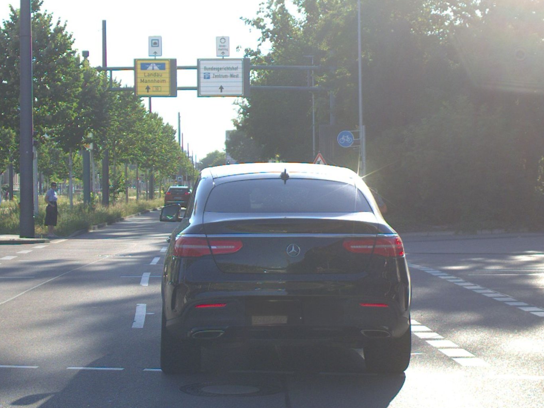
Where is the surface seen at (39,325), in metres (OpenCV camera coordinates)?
(-2.59, 1.33, 15.22)

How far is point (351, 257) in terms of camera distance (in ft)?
32.7

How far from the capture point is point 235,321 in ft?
32.3

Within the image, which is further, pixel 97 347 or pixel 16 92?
pixel 16 92

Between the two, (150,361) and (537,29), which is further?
(537,29)

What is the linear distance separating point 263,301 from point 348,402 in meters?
0.96

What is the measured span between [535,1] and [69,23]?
21.0 m

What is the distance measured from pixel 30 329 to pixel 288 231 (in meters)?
5.58

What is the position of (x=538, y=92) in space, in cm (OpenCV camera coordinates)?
(942, -393, 4857)

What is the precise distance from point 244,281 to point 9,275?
1367 centimetres

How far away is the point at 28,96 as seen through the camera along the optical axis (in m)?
44.6

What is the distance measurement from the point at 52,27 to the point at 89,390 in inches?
1423

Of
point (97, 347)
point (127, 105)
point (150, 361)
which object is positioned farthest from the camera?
point (127, 105)

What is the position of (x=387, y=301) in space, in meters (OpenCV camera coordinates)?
(0.84, 0.70, 9.97)

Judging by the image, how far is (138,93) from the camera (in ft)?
248

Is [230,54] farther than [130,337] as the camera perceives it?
Yes

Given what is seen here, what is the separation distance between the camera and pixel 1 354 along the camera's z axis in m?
12.5

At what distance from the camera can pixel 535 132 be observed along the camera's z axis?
5480cm

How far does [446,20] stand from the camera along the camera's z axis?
6069cm

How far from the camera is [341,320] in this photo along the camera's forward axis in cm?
990

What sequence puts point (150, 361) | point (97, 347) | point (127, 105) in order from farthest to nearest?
point (127, 105) > point (97, 347) > point (150, 361)

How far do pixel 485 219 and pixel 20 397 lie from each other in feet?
114

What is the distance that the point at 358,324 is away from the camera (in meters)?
9.88
